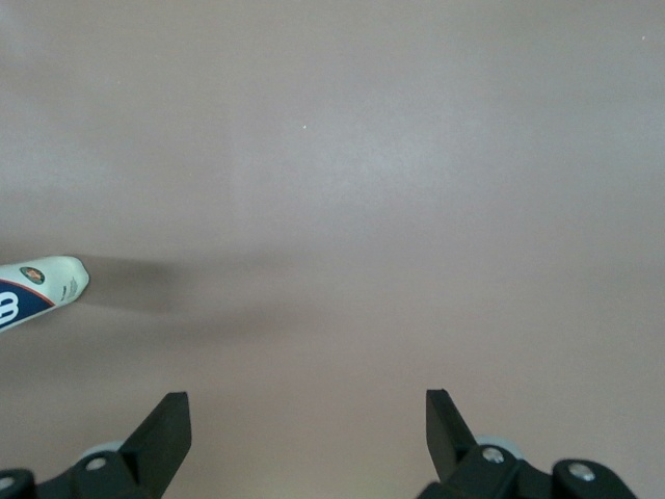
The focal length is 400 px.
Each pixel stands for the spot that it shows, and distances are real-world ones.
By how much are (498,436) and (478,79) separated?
59.3 cm

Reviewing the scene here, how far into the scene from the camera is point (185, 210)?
0.604 meters

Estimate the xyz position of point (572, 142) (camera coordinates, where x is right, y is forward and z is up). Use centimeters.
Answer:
(37.7, 63.4, 17.2)

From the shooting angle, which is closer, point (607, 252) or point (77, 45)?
point (77, 45)

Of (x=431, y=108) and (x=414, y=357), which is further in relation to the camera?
(x=414, y=357)

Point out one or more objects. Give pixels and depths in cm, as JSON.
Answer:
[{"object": "can", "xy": [36, 292], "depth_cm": 47.5}]

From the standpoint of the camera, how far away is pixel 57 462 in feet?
2.093

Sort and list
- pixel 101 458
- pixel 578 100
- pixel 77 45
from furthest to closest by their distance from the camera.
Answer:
pixel 578 100
pixel 77 45
pixel 101 458

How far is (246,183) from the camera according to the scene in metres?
0.606

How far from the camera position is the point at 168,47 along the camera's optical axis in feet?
1.877

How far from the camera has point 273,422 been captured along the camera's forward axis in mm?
660

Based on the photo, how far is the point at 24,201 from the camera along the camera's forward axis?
0.585 m

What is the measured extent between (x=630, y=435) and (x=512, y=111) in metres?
0.607

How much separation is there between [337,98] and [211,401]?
516mm

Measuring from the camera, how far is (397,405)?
67.1 cm

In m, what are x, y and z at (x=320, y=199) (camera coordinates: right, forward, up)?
(-0.022, 0.617, 0.080)

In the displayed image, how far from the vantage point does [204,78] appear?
581 millimetres

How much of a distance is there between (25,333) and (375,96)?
64.4 cm
